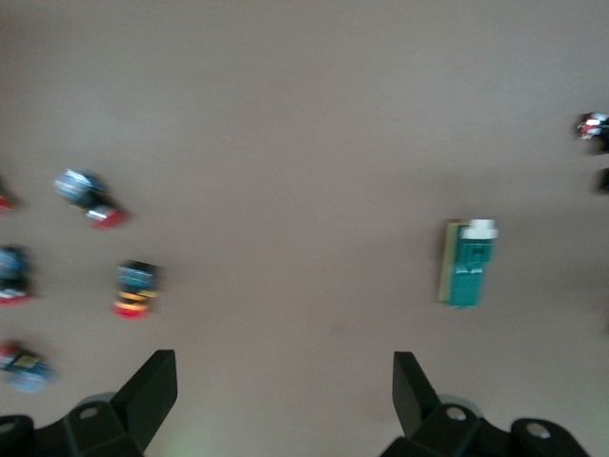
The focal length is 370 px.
- What's the depth of the load switch at pixel (467, 263) in this frame, in centimetres? Number only.
= 51.1
- What distance separates the surface at (575, 33) from the camera, in centimetres? Number only.
= 48.8
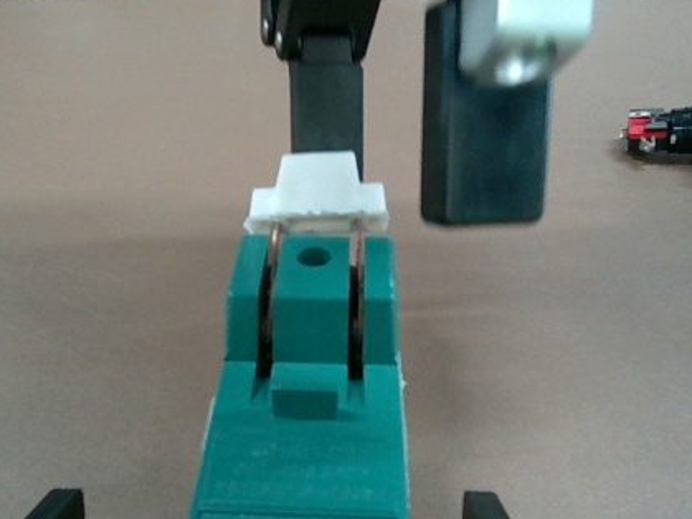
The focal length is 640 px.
- What's the depth of the load switch at pixel (296, 513) in this frame, in centimetres? Number only.
= 12.1
- What distance separates the white lever at pixel (317, 197) from the camera, in centimetres? Number only.
= 18.5
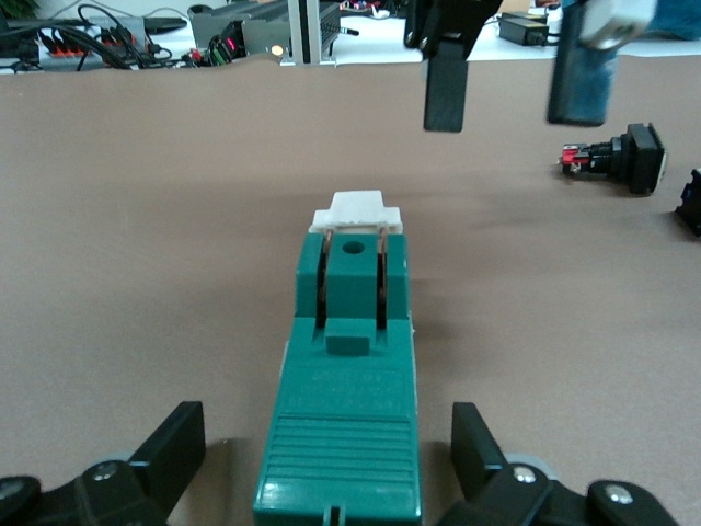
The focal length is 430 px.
- What's the depth of the load switch at pixel (351, 363) in this frame, in centimetres? Number only.
= 14.0
- What distance separates the small push button at pixel (613, 159) from the camera, in centimetres? Number only.
= 29.4
